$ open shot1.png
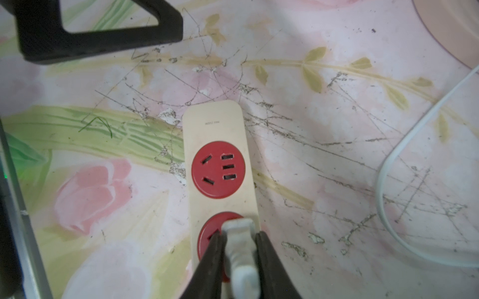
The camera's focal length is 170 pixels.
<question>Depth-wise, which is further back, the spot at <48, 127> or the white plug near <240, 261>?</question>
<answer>the spot at <48, 127></answer>
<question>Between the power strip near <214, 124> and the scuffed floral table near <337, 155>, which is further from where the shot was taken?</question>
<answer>the scuffed floral table</answer>
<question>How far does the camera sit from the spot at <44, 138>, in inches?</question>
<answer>about 6.1 in</answer>
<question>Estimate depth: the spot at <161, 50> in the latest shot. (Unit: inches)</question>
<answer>about 6.9 in</answer>
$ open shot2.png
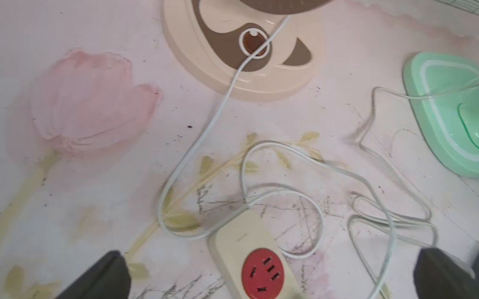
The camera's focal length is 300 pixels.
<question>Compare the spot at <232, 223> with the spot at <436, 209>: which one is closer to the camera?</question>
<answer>the spot at <232, 223></answer>
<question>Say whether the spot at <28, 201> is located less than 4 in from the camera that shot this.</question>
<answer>no</answer>
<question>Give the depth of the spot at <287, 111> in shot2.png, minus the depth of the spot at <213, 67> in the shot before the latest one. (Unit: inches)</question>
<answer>7.8 in</answer>
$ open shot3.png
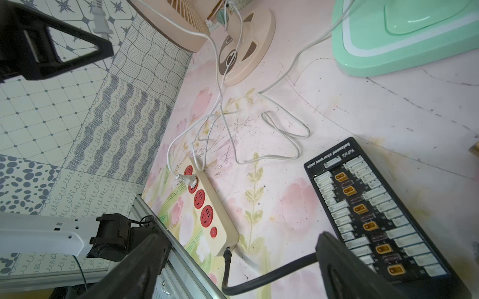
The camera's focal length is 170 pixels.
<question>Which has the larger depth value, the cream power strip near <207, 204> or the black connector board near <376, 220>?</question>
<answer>the cream power strip</answer>
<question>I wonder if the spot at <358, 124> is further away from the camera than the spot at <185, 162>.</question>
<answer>no</answer>
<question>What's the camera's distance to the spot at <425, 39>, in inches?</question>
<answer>about 7.1 in</answer>
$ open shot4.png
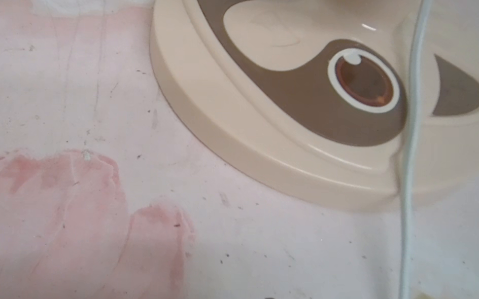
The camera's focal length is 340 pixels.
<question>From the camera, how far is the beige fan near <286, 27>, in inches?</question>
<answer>about 8.5 in</answer>
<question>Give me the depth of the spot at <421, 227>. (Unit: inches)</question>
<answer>about 8.0 in</answer>
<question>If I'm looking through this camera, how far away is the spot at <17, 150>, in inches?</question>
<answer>about 6.0 in</answer>
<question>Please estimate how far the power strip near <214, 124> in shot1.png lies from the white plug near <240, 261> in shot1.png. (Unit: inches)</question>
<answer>about 3.2 in</answer>
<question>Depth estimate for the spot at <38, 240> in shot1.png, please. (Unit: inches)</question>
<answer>about 5.3 in</answer>
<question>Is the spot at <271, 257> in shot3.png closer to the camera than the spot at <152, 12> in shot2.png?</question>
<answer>yes</answer>
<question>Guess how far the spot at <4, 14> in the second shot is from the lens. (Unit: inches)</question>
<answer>about 12.5 in</answer>
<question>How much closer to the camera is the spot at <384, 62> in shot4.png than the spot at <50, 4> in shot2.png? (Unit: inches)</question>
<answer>4.5 in</answer>
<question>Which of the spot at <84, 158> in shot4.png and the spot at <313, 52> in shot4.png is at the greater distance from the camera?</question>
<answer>the spot at <313, 52> in shot4.png</answer>
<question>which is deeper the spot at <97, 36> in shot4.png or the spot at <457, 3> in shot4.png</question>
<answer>the spot at <457, 3> in shot4.png</answer>
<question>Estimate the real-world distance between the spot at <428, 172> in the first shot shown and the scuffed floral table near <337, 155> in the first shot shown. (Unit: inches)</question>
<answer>about 3.0 in</answer>
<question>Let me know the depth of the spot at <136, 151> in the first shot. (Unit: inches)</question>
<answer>about 5.9 in</answer>
